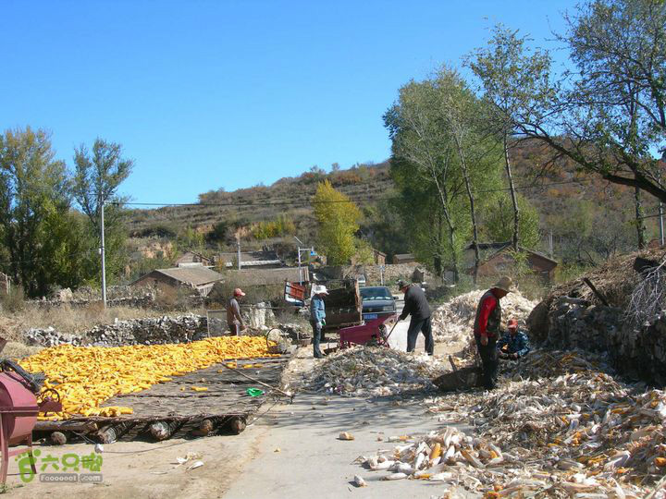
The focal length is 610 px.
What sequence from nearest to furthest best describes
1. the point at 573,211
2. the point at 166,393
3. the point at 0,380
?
1. the point at 0,380
2. the point at 166,393
3. the point at 573,211

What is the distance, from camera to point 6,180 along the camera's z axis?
3725 cm

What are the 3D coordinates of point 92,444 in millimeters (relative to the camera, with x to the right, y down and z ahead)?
(-3086, 2494, 7875)

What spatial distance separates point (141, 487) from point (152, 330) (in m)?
18.4

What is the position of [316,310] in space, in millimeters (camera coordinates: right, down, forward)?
(-406, 1541, 15406)

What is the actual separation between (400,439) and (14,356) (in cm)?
1291

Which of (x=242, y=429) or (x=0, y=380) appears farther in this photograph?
(x=242, y=429)

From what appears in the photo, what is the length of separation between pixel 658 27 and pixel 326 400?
9.49m

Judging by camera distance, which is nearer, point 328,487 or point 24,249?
point 328,487

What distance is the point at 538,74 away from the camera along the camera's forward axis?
14.1 meters

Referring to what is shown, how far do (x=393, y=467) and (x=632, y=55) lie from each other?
10147 millimetres

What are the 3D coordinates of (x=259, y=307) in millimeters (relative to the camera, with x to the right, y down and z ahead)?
(-3077, 2419, 25734)

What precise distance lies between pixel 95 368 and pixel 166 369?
1.29 m

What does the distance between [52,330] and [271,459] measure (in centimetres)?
1798

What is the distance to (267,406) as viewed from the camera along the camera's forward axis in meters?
10.4

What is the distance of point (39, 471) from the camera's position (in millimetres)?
6773

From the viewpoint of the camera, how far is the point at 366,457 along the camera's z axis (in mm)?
6715

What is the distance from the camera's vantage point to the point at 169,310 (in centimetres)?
3038

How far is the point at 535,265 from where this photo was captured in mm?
39188

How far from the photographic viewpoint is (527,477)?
5562 millimetres

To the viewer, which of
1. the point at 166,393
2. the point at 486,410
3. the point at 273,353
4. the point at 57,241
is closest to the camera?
the point at 486,410

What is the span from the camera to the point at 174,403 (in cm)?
909

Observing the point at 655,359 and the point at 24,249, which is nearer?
the point at 655,359
